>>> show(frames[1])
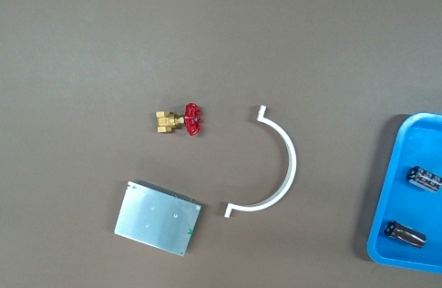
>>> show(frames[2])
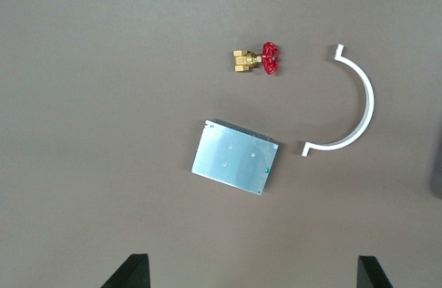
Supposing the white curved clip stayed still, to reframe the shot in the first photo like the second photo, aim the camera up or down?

down

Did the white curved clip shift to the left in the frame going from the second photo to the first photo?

yes

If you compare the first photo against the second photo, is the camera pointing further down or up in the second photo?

down

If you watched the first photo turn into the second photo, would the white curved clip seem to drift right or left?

right

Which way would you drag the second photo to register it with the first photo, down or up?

down

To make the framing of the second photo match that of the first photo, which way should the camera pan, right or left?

right

